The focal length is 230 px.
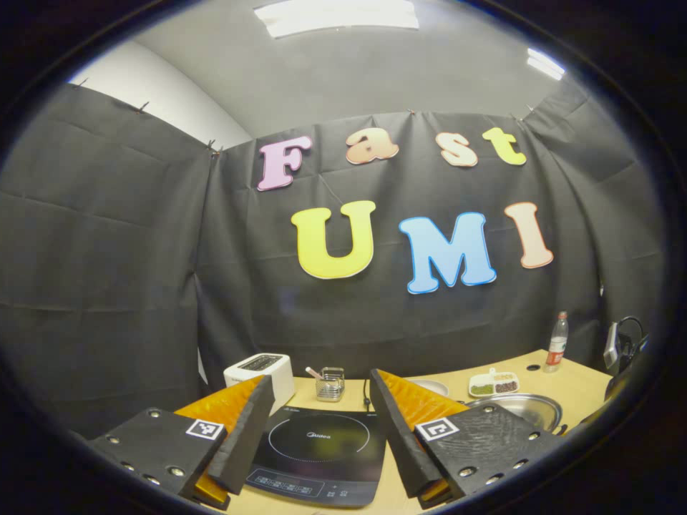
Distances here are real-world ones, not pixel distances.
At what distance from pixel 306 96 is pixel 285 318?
7.516 feet

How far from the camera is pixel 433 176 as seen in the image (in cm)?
89.2

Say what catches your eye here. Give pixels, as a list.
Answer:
- cooktop [323,448]

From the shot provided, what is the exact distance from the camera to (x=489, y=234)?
0.801 meters

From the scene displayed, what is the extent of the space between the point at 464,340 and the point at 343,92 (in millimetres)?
2445

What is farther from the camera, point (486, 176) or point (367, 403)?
point (486, 176)

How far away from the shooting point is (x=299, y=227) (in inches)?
36.53

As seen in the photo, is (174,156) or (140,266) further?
(174,156)

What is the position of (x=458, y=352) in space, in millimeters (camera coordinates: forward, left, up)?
(734, -453, -410)

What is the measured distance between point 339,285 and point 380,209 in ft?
1.252

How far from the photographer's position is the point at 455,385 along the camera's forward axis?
1.908 feet

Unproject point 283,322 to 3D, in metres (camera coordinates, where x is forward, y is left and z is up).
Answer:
(0.867, 0.238, -0.298)

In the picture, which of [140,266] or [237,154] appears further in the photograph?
[237,154]

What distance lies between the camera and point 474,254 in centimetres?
80.0

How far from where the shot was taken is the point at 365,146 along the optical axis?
98.4cm

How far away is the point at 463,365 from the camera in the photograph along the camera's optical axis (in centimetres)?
71.6

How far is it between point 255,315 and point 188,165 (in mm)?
993

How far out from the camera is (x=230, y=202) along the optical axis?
102.0 cm
